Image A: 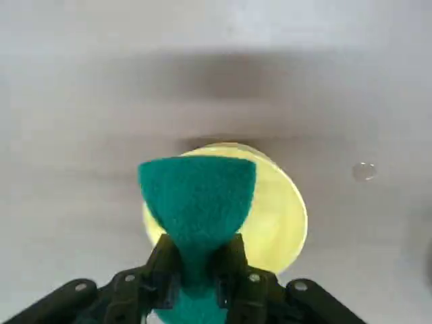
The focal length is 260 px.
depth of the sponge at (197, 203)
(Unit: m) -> 0.120 metres
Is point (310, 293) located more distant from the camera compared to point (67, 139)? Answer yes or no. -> no
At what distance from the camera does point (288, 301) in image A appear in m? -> 0.095 metres
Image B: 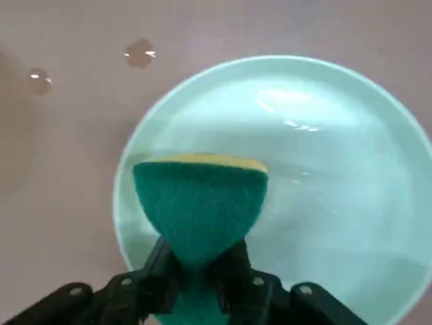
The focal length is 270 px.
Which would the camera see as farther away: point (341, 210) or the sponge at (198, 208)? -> point (341, 210)
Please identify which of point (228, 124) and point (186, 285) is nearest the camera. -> point (186, 285)
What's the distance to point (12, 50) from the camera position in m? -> 0.175 metres
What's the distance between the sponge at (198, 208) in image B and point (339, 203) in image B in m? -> 0.090 metres
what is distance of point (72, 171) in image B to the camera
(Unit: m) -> 0.186 metres
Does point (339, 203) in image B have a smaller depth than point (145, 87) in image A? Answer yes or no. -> yes
